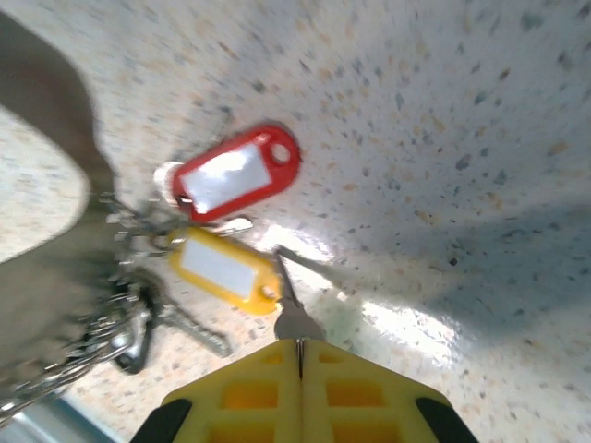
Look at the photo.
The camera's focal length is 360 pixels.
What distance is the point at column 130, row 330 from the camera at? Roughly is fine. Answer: 0.16 metres
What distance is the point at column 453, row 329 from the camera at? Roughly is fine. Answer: 0.11 metres
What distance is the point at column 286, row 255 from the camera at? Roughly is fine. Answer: 0.12 metres
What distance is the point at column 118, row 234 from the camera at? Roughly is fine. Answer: 0.14 metres
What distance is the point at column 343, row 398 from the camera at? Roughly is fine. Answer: 0.07 metres
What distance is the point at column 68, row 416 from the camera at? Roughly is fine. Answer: 0.21 metres
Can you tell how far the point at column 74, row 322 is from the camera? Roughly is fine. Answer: 0.13 metres
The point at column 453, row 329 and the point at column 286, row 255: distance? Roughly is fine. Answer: 0.06 metres
